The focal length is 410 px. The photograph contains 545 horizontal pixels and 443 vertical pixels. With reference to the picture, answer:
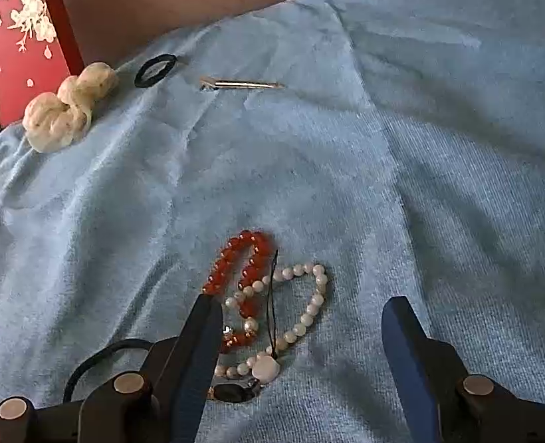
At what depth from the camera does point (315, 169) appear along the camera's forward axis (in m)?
0.242

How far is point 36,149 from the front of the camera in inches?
15.18

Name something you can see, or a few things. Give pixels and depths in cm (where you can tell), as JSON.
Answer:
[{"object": "red bead bracelet", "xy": [242, 262]}, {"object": "cream scrunchie", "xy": [69, 112], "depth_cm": 38.3}, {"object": "black hair tie", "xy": [155, 70]}, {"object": "blue cloth", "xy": [541, 172], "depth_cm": 17.7}, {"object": "silver hair clip", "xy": [242, 84], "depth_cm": 32.5}, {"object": "white pearl bracelet", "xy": [308, 305]}]

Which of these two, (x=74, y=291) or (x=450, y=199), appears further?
(x=74, y=291)

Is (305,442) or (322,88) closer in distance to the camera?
(305,442)

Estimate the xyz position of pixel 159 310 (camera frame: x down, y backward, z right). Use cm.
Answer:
(5.1, -22.4, -6.5)

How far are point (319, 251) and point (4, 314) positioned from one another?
10.01 inches

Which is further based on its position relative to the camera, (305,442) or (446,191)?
(446,191)

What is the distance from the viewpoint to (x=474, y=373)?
0.142 meters

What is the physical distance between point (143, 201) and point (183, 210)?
3.8 cm

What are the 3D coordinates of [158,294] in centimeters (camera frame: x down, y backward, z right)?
(4.3, -23.1, -6.7)

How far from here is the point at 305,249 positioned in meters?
0.214

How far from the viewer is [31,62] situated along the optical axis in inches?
17.22

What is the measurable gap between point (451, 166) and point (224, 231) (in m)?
0.134

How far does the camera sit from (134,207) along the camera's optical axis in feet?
0.915

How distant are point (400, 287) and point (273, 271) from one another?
0.068 m

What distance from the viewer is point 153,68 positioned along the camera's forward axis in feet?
1.345

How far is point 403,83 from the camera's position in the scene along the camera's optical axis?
0.247 meters
